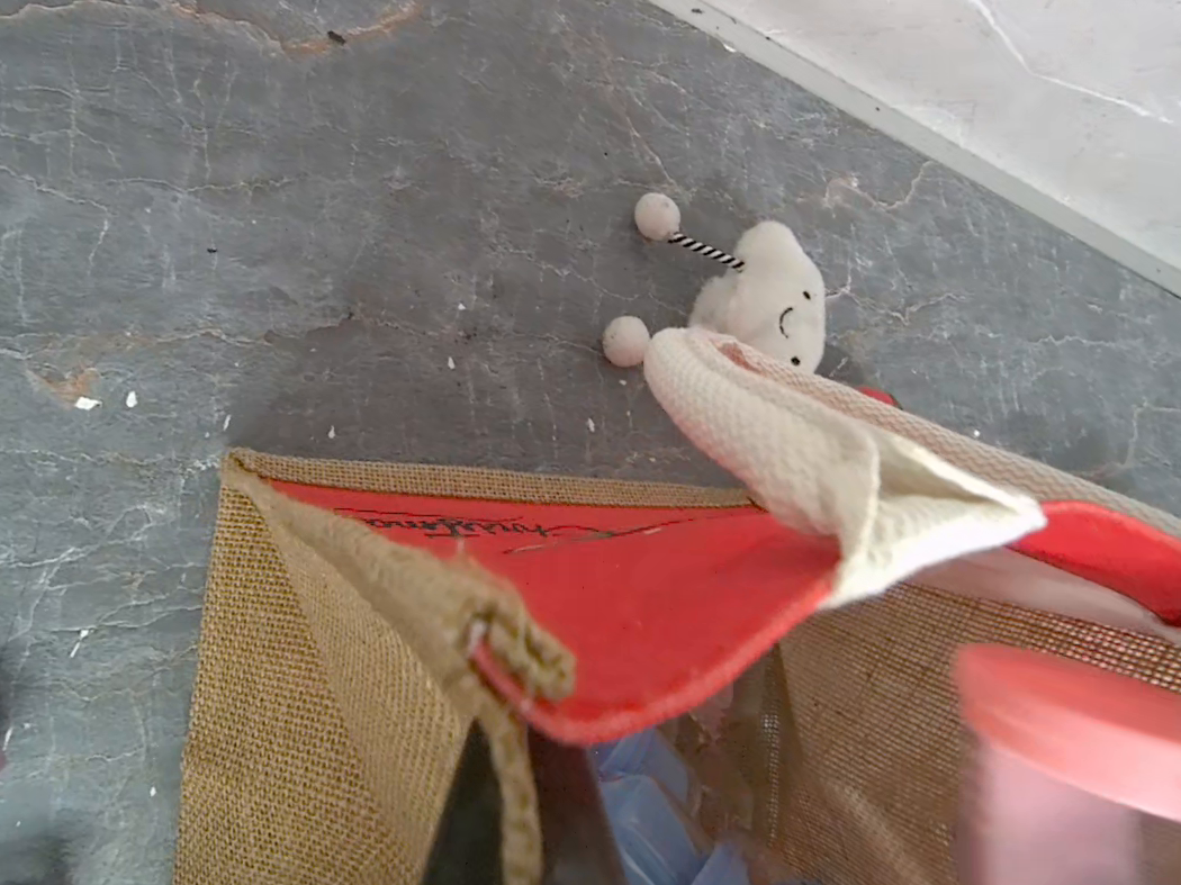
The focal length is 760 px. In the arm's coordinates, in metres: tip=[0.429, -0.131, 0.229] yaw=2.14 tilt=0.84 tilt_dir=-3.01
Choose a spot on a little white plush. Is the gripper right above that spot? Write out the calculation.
Little white plush: pixel (756, 292)
Where the gripper would land: (281, 631)
Error right in the picture ≈ 0.196 m
Error up in the picture ≈ 0.135 m
Picture right, in the arm's axes = (cos(yaw), sin(yaw)) = (cos(2.14), sin(2.14)) = (-0.539, 0.842)
Picture up, in the arm's axes = (-sin(yaw), cos(yaw)) = (-0.842, -0.539)
Move = error right × picture right + error up × picture up = 0.196 × (-0.539, 0.842) + 0.135 × (-0.842, -0.539) = (-0.219, 0.092) m
Goal = tip + move = (0.429, -0.131) + (-0.219, 0.092) = (0.210, -0.039) m
Length of the move = √((-0.219)² + 0.092²) = 0.238 m
Lined up (within 0.02 m)? 0.238 ≥ 0.02, so no
